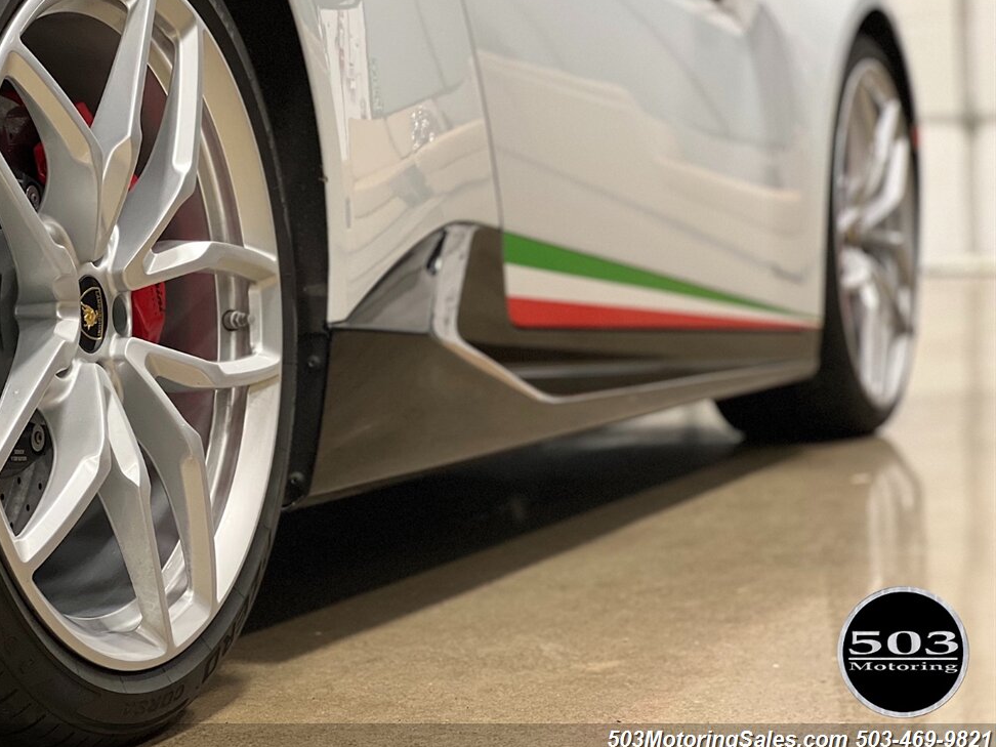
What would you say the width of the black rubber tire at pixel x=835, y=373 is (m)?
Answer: 0.27
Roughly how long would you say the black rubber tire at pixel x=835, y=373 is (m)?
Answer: 0.61
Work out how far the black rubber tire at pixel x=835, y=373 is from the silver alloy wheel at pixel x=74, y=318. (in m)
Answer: 1.98
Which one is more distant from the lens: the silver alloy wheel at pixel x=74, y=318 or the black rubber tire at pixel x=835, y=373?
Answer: black rubber tire
